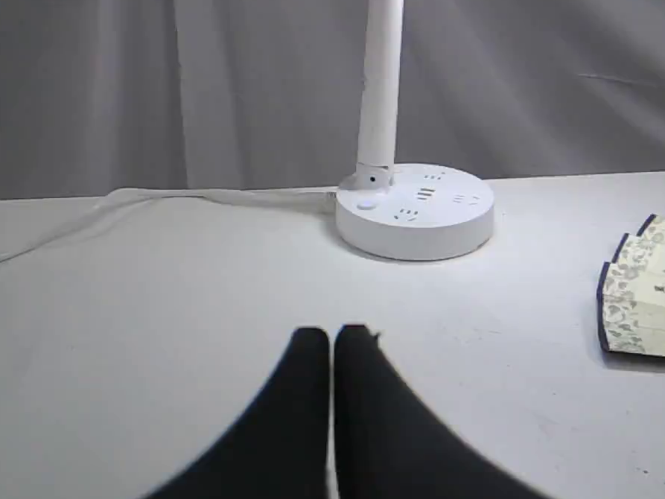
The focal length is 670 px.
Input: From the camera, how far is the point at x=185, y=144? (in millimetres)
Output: 1372 mm.
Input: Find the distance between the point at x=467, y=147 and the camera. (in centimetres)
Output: 148.4 cm.
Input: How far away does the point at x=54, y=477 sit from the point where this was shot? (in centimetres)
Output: 37.1 cm.
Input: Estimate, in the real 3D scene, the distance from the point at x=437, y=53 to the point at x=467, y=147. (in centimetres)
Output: 22.0 cm.
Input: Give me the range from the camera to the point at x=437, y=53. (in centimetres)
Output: 139.4 cm.
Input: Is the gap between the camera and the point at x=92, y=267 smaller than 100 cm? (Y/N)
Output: Y.
